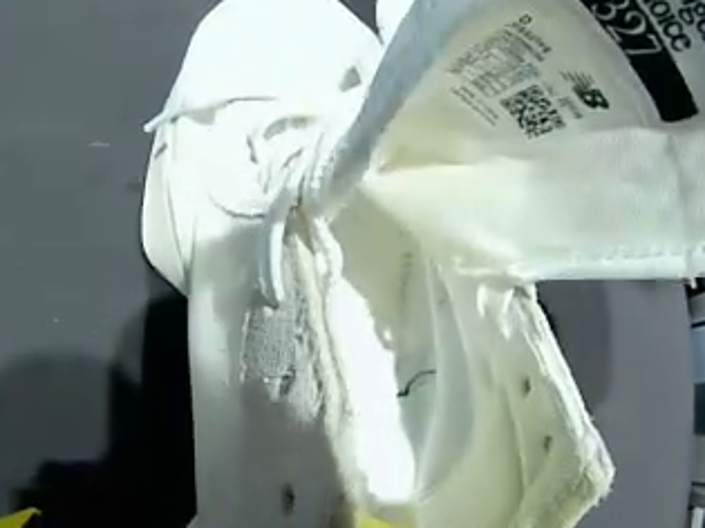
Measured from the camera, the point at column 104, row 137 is 17 centimetres away.
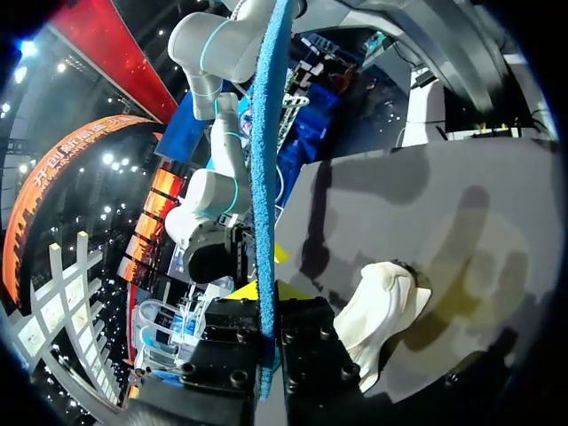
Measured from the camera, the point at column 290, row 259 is 69 centimetres away.
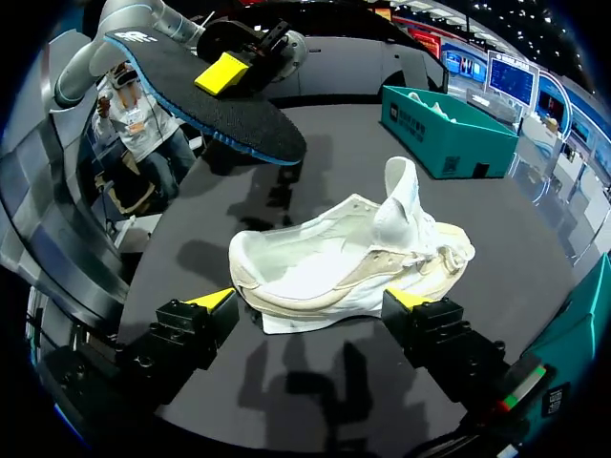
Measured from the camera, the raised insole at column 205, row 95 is 10 centimetres away.
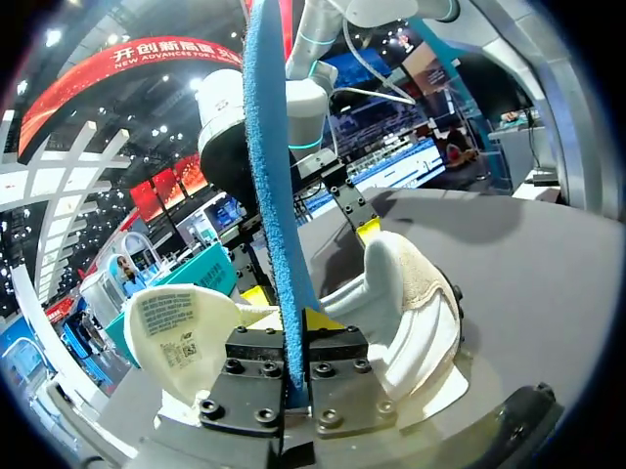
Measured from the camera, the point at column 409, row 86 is 319 centimetres away.
